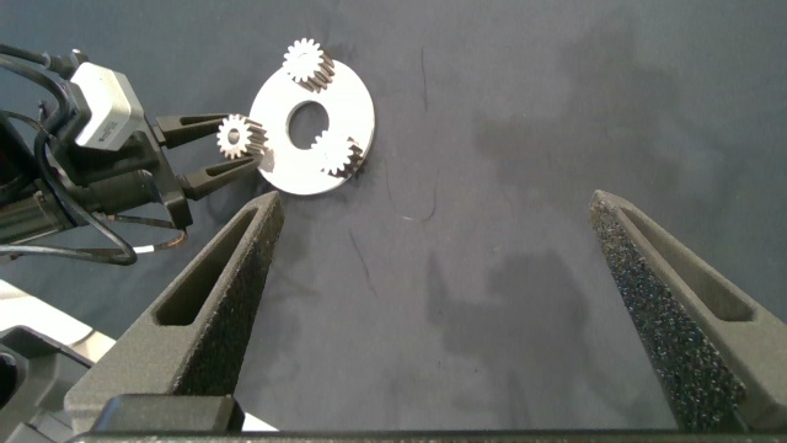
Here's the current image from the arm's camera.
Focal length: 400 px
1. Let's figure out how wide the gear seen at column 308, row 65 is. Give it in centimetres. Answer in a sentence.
Side to side, the width of the gear seen at column 308, row 65 is about 4.6 cm.
